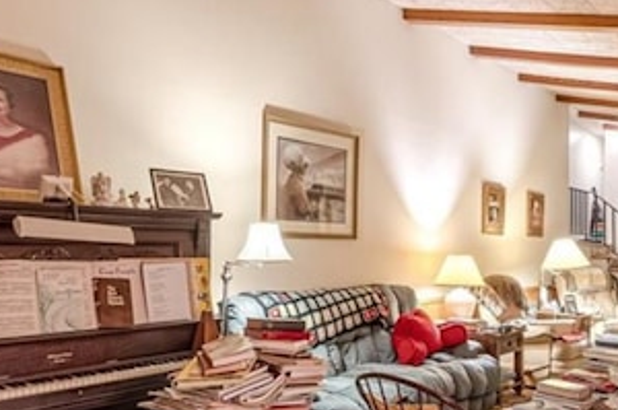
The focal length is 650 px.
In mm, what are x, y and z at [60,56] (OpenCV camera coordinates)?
(-1216, -725, 3423)

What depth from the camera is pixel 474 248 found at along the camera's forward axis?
685 centimetres

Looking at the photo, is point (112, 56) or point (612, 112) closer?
point (112, 56)

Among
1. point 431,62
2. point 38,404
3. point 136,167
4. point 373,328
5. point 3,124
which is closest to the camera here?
point 38,404

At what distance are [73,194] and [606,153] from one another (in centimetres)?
1010

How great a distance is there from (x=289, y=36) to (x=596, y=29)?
2297mm

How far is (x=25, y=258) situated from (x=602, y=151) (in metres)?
11.0

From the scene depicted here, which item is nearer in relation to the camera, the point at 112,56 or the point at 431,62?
the point at 112,56

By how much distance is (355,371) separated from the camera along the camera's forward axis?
4243 mm

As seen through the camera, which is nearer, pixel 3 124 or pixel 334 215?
pixel 3 124

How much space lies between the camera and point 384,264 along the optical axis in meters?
5.54

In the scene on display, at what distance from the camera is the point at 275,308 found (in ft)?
13.1

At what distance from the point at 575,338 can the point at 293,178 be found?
3658 millimetres

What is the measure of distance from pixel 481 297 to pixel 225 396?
14.1 ft

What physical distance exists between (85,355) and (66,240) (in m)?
0.51

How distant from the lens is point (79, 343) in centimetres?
290

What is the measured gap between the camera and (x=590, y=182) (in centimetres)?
1141

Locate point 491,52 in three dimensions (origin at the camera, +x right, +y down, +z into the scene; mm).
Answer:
(1901, -1567, 6750)

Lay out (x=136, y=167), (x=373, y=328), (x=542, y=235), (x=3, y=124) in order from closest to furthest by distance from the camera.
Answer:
(x=3, y=124) < (x=136, y=167) < (x=373, y=328) < (x=542, y=235)

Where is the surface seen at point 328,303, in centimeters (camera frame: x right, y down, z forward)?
(14, 68, 446)

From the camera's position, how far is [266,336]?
2.80m

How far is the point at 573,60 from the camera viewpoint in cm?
627

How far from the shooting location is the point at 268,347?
2.59 metres
